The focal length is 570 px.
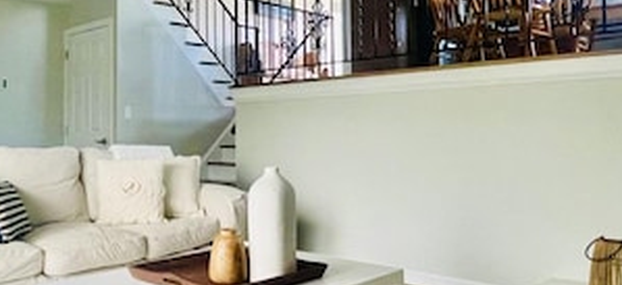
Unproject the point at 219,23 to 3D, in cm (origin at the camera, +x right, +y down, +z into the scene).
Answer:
(-106, -133, 636)

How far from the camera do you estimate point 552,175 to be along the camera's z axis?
3.49 m

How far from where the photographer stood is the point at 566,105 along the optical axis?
11.3ft

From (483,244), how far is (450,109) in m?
0.85

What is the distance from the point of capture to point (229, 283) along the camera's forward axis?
1759mm

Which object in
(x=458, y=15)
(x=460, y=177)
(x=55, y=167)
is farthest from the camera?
(x=458, y=15)

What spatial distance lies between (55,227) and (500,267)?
2.58 meters

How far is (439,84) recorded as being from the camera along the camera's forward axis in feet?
12.6

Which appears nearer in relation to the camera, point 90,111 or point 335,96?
point 335,96

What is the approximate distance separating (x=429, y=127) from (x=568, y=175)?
2.72 ft

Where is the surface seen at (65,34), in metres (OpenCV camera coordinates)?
(-2.55, -1.13, 5.57)

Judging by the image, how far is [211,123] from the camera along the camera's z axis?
6007 millimetres

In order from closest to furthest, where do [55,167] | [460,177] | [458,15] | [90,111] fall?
1. [55,167]
2. [460,177]
3. [458,15]
4. [90,111]

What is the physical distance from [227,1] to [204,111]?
1.57 metres

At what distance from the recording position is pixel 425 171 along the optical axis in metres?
3.89

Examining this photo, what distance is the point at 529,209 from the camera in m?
3.56

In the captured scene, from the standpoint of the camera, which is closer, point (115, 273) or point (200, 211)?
point (115, 273)

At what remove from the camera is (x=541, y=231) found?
3512mm

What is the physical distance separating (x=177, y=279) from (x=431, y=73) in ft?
8.32

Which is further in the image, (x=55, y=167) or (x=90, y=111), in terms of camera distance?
(x=90, y=111)

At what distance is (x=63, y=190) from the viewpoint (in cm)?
292

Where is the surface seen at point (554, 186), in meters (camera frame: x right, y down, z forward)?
(1.32, 0.25, 3.49)

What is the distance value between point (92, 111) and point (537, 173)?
3859mm
